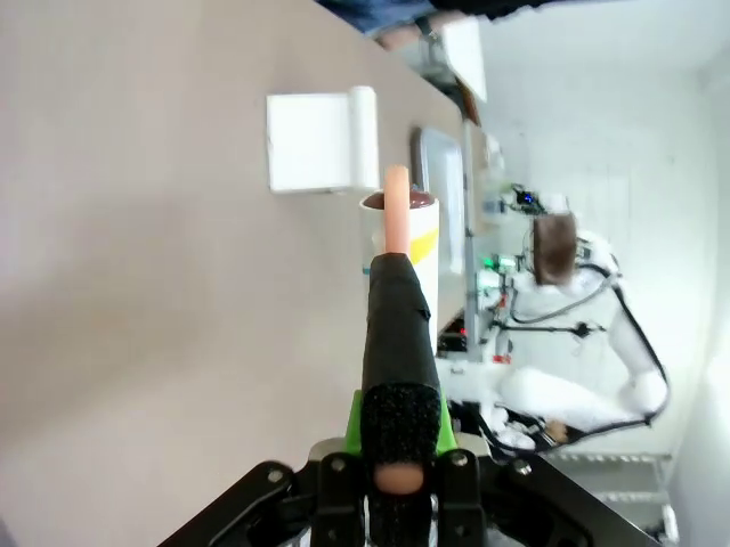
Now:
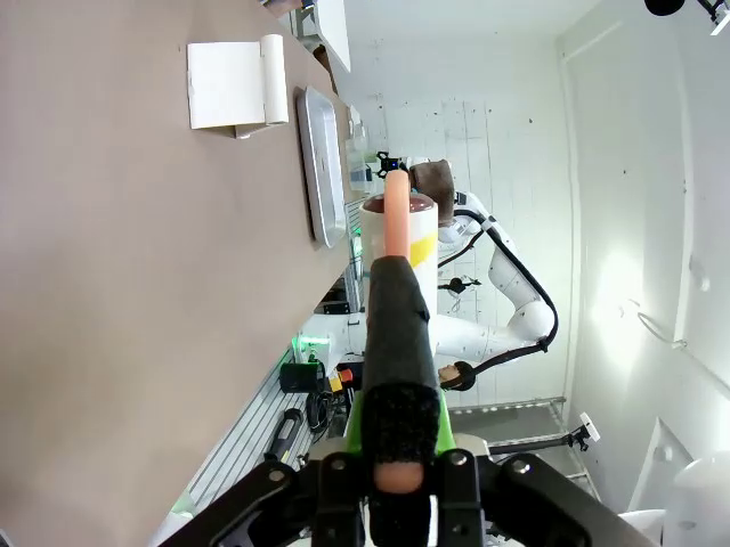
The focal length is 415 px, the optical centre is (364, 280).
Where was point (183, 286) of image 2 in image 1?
[247, 354]
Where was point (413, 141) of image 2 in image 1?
[552, 173]
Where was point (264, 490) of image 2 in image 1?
on the gripper
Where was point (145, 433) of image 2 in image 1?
[184, 491]
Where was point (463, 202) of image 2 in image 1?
[588, 256]
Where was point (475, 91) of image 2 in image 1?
[615, 124]
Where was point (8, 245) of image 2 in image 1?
[49, 329]
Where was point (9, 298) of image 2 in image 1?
[49, 375]
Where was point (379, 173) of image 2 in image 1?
[511, 206]
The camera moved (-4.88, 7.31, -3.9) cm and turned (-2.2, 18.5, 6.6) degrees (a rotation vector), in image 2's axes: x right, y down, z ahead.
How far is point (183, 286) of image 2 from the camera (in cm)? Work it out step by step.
In image 1: (247, 354)
Lens distortion: too large to triangulate
Depth ≈ 38.1 cm
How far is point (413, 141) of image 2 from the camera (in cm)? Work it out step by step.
In image 1: (552, 173)
Lens distortion: too large to triangulate
Depth ≈ 363.5 cm
